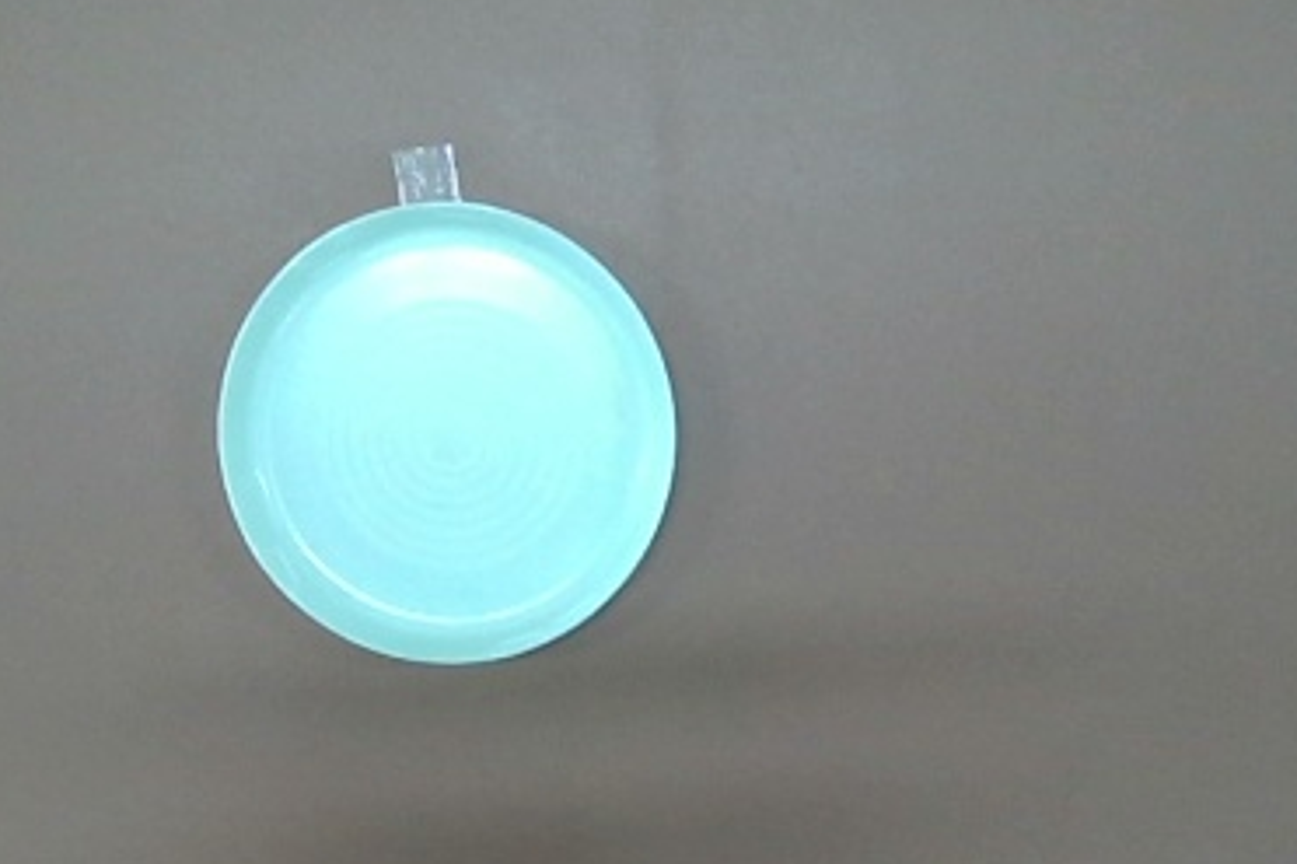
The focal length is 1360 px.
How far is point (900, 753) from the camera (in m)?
0.580
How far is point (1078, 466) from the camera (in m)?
0.556
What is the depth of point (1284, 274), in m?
0.539
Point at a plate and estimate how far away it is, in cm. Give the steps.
Position in the image: (449, 418)
Opposite edges: (445, 204), (445, 662)
Size in the image = 662 − 204 = 458 px
Actual size ≈ 18.6 cm
Distance = focal length × actual size / size in the image = 1360 × 18.6 / 458 = 55.2 cm
